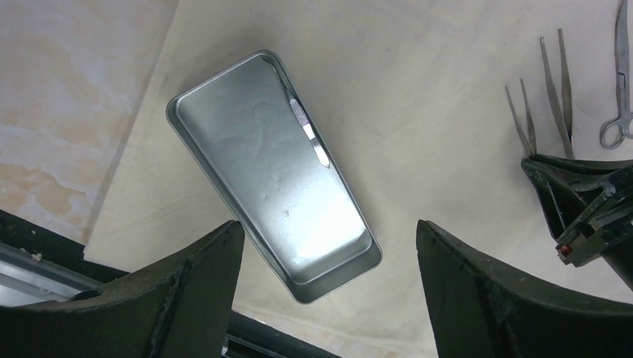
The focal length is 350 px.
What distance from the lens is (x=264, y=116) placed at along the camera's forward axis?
10.77 inches

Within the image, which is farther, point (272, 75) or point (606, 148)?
point (606, 148)

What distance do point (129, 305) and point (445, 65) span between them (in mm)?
282

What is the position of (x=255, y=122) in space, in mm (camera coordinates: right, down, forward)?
(-48, -44, 274)

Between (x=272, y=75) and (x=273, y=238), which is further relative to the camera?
(x=273, y=238)

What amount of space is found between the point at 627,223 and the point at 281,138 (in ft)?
0.784

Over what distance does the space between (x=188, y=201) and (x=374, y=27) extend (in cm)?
20.1

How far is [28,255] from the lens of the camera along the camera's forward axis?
287 mm

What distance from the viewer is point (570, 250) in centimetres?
25.7

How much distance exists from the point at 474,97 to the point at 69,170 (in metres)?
0.331

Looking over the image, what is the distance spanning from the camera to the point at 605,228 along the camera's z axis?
0.204m

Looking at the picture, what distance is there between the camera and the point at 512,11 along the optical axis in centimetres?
27.6

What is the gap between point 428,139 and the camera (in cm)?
30.0

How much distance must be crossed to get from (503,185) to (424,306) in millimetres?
148

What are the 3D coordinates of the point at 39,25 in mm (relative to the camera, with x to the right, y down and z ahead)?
(-185, -102, 238)

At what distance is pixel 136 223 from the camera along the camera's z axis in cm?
28.0

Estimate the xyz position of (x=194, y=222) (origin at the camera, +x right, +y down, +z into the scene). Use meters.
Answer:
(-0.102, 0.037, 0.294)

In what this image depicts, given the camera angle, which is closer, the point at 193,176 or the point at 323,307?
the point at 193,176

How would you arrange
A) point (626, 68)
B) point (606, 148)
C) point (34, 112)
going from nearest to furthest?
point (34, 112), point (626, 68), point (606, 148)

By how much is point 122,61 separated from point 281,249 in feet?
0.627

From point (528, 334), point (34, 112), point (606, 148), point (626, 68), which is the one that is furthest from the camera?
point (606, 148)

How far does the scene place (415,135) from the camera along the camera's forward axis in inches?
11.71

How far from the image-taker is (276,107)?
0.894 feet
